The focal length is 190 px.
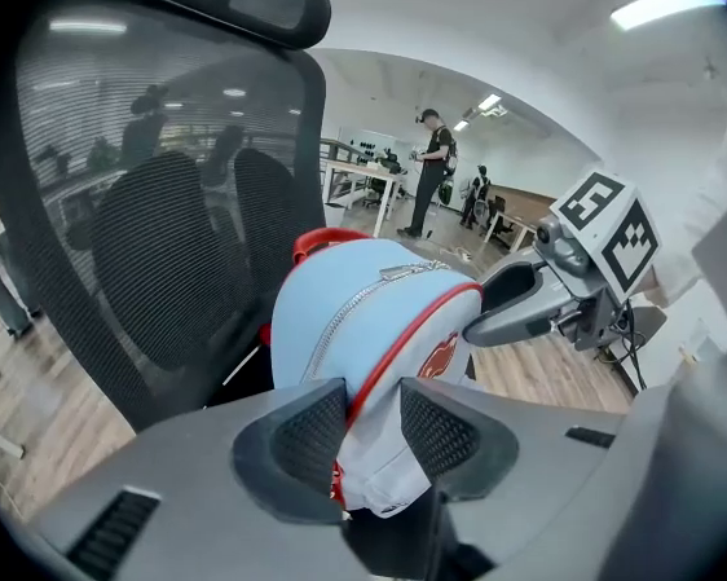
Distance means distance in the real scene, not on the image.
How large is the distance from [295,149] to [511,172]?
4076 millimetres

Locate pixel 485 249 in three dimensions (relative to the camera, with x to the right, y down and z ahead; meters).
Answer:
(1.614, -0.545, 2.264)

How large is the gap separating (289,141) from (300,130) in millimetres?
29

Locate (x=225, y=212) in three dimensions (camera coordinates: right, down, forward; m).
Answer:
(-0.155, -0.085, 0.186)

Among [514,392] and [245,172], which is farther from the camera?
[514,392]

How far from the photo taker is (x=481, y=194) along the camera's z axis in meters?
2.93

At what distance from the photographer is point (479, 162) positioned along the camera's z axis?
3392 millimetres

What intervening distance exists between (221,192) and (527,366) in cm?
123.2

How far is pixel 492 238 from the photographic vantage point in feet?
9.03

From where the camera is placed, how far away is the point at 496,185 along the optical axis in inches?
120.52

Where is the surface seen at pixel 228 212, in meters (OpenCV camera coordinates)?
(-0.154, -0.086, 0.189)

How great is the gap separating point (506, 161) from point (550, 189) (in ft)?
4.82

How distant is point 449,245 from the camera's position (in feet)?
6.67

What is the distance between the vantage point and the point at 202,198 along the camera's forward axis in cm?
16.0

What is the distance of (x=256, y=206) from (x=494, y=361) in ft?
3.37

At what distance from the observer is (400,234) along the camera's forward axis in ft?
6.35

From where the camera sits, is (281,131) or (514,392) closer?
(281,131)

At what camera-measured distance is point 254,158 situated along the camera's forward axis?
0.19 meters

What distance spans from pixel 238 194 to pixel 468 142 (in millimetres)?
4970

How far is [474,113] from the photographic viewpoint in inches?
87.29
